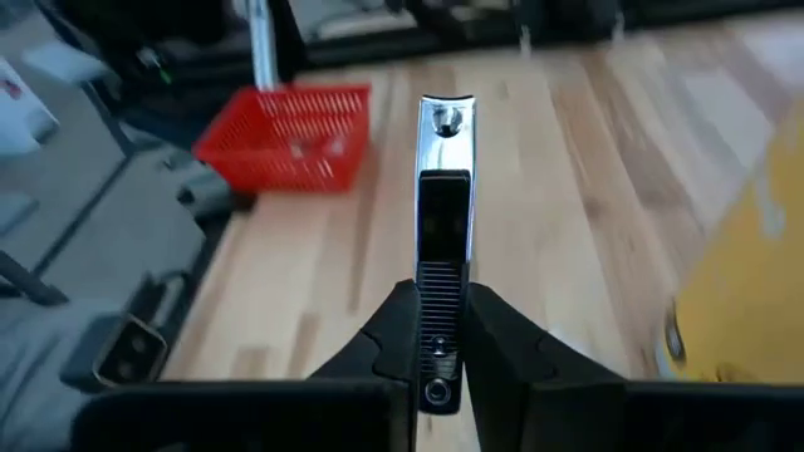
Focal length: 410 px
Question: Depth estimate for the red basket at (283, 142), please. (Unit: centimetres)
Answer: 46.8

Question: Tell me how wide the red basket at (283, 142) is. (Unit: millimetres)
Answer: 161

